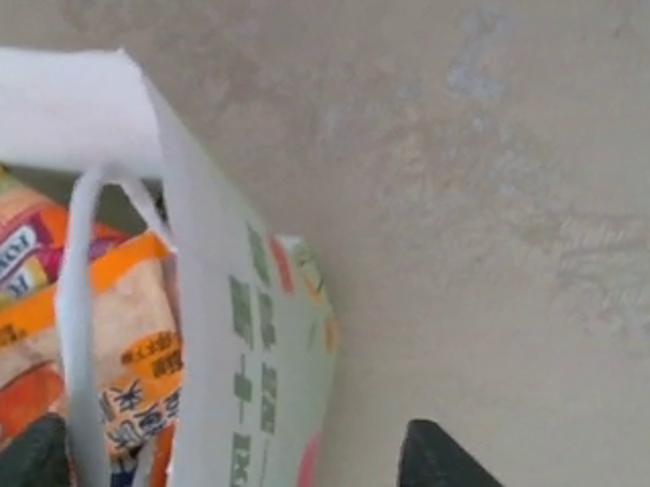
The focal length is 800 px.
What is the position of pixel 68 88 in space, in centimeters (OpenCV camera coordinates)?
(-8.0, -4.8, 23.8)

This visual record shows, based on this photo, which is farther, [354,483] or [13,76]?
[354,483]

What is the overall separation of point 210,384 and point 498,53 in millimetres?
309

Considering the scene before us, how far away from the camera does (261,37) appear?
18.79 inches

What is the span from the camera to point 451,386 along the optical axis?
41.8 centimetres

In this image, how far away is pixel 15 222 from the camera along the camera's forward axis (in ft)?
1.015

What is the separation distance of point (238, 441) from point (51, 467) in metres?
0.137

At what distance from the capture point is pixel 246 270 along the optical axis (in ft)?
0.796

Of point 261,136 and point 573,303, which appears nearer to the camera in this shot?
point 573,303

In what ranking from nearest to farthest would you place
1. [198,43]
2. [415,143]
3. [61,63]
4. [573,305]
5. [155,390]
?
[61,63] → [155,390] → [573,305] → [415,143] → [198,43]

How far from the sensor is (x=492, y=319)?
0.420 meters

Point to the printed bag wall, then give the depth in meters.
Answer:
[246,419], 0.228 meters

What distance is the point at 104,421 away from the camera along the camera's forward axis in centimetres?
26.5

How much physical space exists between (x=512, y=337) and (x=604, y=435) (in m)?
0.060

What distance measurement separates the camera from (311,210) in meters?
0.450

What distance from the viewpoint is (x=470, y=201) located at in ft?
1.422

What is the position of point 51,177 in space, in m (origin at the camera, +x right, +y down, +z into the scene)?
(-0.116, -0.028, 0.327)

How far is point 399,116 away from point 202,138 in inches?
4.59
